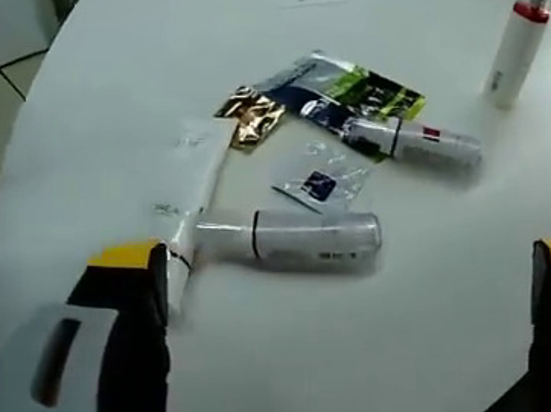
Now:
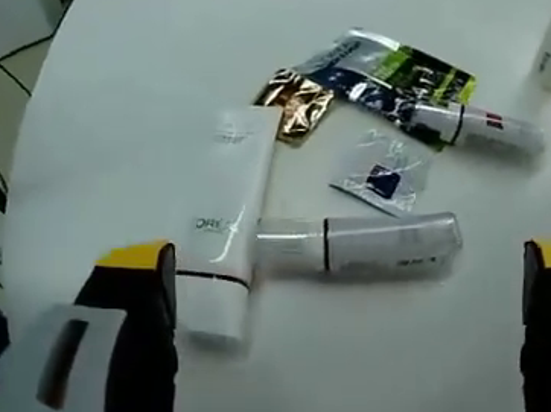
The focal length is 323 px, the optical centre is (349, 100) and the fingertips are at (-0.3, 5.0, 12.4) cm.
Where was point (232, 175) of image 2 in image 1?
[184, 174]
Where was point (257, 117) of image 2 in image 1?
[214, 127]
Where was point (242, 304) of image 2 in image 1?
[182, 280]
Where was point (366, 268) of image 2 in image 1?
[291, 257]
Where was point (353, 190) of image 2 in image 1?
[291, 192]
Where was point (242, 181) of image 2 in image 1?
[192, 179]
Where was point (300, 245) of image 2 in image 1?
[235, 235]
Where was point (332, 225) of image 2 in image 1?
[261, 217]
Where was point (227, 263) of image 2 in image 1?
[177, 247]
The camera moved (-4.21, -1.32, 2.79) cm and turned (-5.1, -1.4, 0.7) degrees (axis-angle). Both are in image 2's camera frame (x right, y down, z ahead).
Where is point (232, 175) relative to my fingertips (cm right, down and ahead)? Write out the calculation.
Same point in image 1: (184, 174)
Lens distortion: too large to triangulate
Depth ≈ 20.5 cm
Right of the camera ≈ -8.0 cm
Down from the camera ≈ 5.1 cm
From the fingertips = (right, down, depth) - fingertips = (-8.0, 5.1, 20.5) - (-0.3, 5.0, 12.4) = (-7.7, 0.1, 8.1) cm
Would the fingertips close on that exact spot? no
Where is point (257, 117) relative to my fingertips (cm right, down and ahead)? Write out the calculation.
Same point in image 1: (214, 127)
Lens distortion: too large to triangulate
Depth ≈ 26.1 cm
Right of the camera ≈ -7.7 cm
Down from the camera ≈ 1.4 cm
From the fingertips = (right, down, depth) - fingertips = (-7.7, 1.4, 26.1) - (-0.3, 5.0, 12.4) = (-7.4, -3.6, 13.7) cm
Would the fingertips close on that exact spot? no
